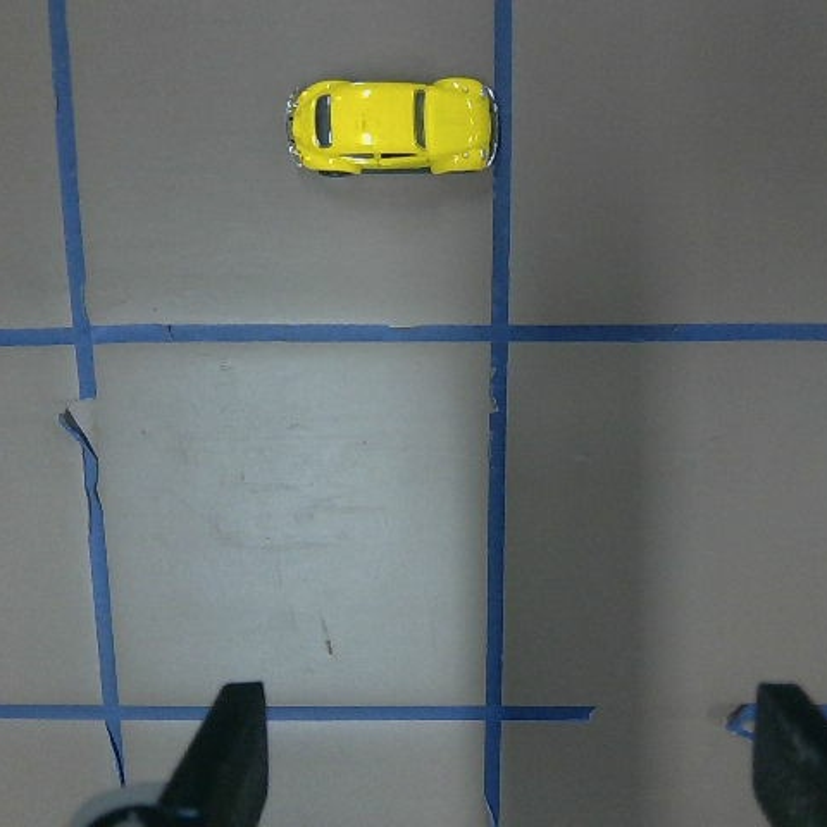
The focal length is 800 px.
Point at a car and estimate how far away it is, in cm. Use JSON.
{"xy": [352, 128], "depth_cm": 41.8}
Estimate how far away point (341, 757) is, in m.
0.510
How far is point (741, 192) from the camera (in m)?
0.448
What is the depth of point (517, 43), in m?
0.435
